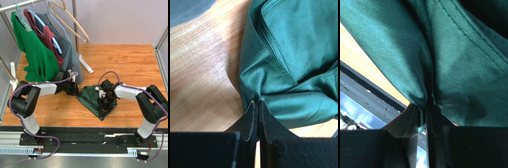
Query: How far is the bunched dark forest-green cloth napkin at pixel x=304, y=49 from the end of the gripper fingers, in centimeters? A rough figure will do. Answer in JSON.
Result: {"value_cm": 10}
